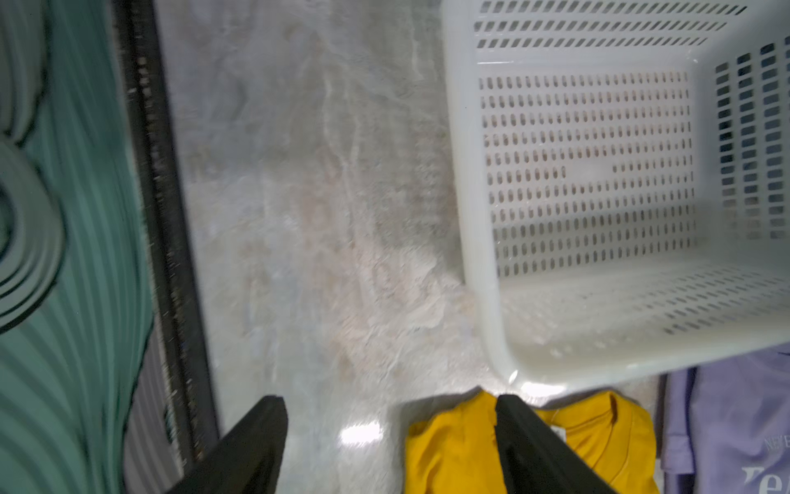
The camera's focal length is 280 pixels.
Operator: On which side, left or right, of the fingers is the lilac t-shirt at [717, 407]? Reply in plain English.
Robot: That's right.
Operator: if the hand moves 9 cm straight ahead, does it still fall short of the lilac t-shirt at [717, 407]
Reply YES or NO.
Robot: YES
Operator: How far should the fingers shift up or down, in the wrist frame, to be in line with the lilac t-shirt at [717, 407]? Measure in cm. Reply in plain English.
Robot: Nudge it 17.8 cm down.
